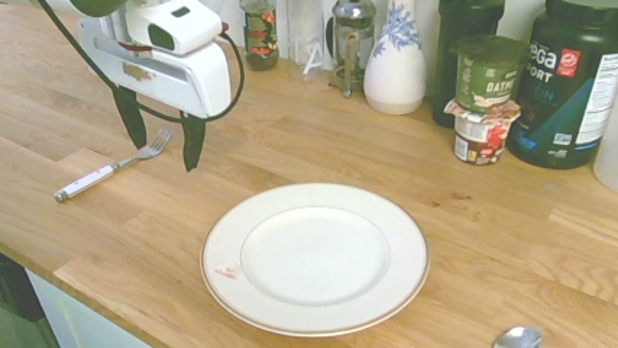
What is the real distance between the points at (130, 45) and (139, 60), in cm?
3.0
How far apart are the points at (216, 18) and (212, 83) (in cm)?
6.7
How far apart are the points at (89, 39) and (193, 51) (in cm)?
15.9
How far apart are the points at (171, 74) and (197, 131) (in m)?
0.082
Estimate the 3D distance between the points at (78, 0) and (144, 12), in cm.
10.3
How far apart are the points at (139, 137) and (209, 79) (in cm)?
18.8
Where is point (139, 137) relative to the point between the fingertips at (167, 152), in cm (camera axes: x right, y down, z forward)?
-3.6, -2.1, 0.3
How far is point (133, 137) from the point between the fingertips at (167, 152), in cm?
4.8
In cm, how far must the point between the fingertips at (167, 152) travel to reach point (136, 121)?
5.4
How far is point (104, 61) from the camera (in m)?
0.668
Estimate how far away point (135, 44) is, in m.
0.607
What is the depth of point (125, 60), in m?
0.647
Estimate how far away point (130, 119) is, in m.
0.719
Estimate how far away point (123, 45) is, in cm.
61.3
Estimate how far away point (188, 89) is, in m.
0.617
